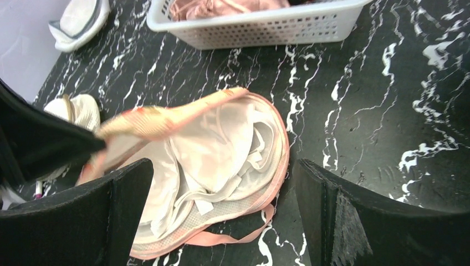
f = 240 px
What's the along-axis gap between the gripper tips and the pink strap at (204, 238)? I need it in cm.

Estimated 2.1 cm.

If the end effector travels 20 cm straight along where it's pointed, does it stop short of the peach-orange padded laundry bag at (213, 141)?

No.

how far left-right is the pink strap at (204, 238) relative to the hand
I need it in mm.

Just about 34 mm left.

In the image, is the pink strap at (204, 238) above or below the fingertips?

The pink strap at (204, 238) appears below the fingertips in the image.

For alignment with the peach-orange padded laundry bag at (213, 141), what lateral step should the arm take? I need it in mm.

It comes to 20 mm left.

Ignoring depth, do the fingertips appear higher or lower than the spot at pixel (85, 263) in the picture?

The fingertips are higher in the picture.

